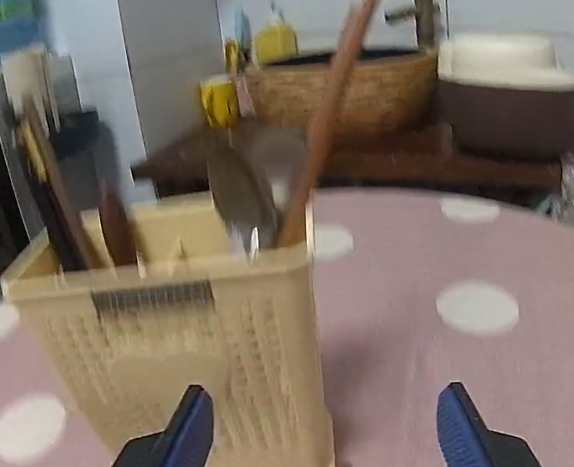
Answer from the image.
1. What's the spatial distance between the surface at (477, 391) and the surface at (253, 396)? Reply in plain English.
The vector from the surface at (477, 391) to the surface at (253, 396) has a length of 6.7 in.
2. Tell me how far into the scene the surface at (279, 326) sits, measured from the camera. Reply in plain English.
From the viewpoint of this photo, the surface at (279, 326) is 7.5 in away.
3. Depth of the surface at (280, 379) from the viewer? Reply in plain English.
From where the picture was taken, the surface at (280, 379) is about 8.2 in away.
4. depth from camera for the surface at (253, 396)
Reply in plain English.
The surface at (253, 396) sits 8.4 in from the camera.
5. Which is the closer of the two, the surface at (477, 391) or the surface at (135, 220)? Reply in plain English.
Of the surface at (477, 391) and the surface at (135, 220), nearest the camera position is the surface at (135, 220).
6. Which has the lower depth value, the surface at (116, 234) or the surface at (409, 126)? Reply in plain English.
Between the surface at (116, 234) and the surface at (409, 126), the lens is nearest to the surface at (116, 234).
